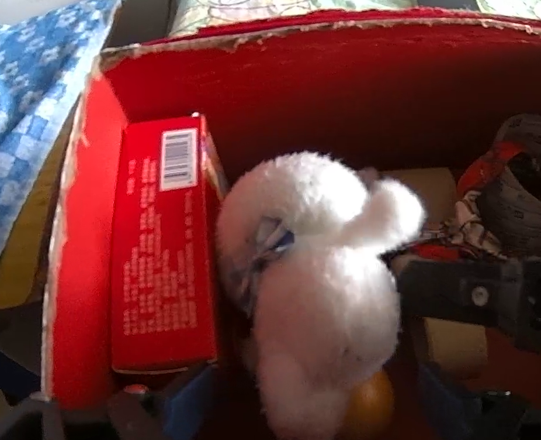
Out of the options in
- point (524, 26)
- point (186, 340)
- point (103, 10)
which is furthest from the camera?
point (103, 10)

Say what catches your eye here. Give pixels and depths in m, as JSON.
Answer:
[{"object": "white plush toy", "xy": [323, 285], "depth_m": 0.147}, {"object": "open red cardboard box", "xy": [364, 80], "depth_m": 0.212}, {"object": "blue checked towel", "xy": [13, 109], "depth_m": 0.388}, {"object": "orange ball", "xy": [370, 402], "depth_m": 0.170}, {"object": "red carton", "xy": [163, 250], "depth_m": 0.179}]

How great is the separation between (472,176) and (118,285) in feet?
0.614

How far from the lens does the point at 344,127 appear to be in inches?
9.48

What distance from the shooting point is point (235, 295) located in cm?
17.9

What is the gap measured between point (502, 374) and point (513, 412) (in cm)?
15.8

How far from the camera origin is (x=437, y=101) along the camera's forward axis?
8.87 inches

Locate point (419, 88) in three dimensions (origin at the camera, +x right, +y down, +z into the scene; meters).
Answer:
(0.078, -0.072, 0.217)

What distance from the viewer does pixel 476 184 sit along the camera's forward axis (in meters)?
0.218

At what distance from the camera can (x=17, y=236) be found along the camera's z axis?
31.3cm

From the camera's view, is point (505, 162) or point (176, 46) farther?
point (505, 162)

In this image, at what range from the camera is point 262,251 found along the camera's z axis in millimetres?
166

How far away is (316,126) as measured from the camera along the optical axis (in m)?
0.239

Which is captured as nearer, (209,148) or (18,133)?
(209,148)

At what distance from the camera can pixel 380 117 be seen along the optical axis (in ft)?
0.774

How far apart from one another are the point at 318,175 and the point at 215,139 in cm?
9.3

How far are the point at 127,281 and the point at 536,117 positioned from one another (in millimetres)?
251

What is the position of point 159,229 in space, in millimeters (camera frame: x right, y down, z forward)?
(-48, 4, 185)
